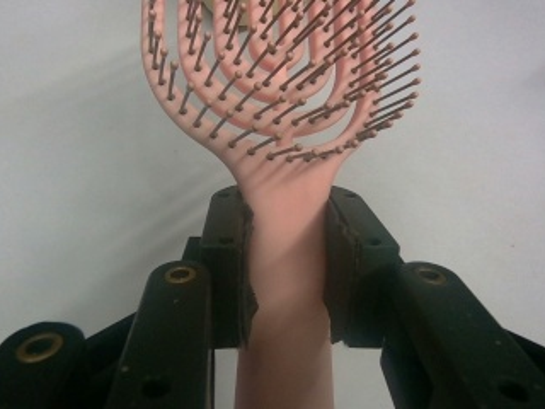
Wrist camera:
How much distance separates the camera from pixel (256, 161)? 0.080 m
pixel (486, 84) further from lens than pixel (172, 254) yes
Say how far pixel (477, 181) is from pixel (486, 84). 0.079 m
camera to pixel (72, 207) distance pls 0.177 m
So how far away from us is pixel (36, 94) in this picture? 0.201 m
